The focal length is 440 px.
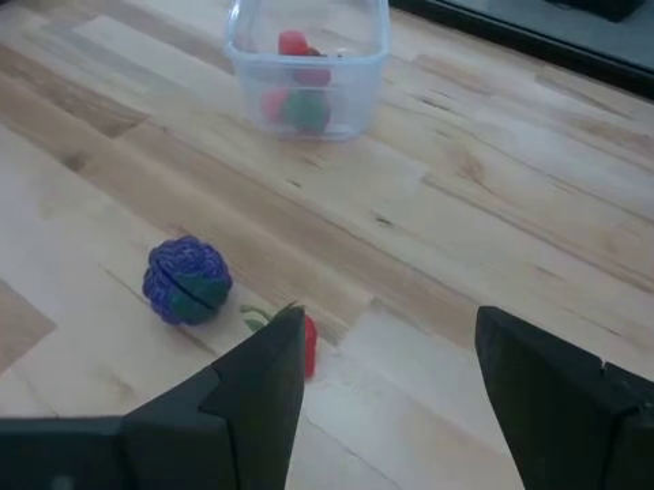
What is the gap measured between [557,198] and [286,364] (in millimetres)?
335

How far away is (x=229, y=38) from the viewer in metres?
0.321

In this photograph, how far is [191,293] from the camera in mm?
248

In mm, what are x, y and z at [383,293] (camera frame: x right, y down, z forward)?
(38, 32, 293)

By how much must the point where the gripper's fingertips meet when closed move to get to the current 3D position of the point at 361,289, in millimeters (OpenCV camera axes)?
(7, 10, 187)

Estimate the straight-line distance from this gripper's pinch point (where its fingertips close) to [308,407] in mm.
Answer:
159

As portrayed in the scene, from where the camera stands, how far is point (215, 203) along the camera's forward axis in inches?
13.39

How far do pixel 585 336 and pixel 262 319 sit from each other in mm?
207

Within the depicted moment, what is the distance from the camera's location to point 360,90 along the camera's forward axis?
335 millimetres

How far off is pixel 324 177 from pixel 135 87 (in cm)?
21.6

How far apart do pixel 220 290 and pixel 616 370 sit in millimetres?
219

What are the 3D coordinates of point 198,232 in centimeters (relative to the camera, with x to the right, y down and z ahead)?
(-9.2, -0.9, 32.3)

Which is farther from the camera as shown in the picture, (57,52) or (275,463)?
(57,52)

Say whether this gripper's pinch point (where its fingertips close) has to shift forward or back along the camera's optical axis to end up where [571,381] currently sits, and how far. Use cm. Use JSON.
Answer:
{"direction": "back", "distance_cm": 4.3}

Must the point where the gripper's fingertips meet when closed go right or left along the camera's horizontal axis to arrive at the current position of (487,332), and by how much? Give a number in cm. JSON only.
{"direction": "right", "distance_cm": 1.9}

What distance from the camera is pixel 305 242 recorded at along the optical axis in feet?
1.043

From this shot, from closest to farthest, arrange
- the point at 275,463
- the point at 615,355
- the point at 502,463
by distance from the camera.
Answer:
1. the point at 275,463
2. the point at 502,463
3. the point at 615,355

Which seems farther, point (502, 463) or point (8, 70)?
point (8, 70)

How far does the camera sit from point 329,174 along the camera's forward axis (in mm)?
362

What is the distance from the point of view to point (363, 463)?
0.230 meters

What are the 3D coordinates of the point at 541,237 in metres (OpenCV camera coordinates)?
(0.162, -0.006, 0.324)

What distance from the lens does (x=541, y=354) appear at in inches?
2.94

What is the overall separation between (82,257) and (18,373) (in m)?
0.082

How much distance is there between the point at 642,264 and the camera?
309mm

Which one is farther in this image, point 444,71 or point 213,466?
point 444,71

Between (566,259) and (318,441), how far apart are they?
216 millimetres

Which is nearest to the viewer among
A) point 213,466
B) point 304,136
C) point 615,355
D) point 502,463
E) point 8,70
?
point 213,466
